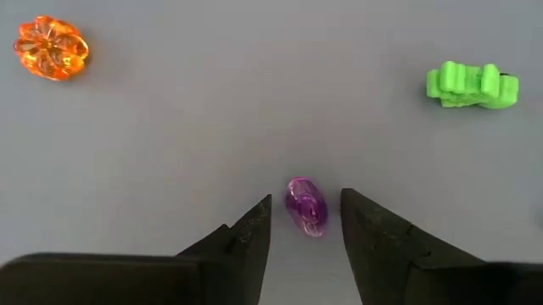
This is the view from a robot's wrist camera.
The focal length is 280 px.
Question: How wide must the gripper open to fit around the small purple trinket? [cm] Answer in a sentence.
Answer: Side to side, the width of the small purple trinket is about 1.4 cm.

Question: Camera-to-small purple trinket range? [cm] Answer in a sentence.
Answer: The estimated depth of the small purple trinket from the camera is 10.5 cm.

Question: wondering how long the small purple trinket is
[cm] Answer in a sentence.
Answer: The maximum extent of the small purple trinket is roughly 2.4 cm.

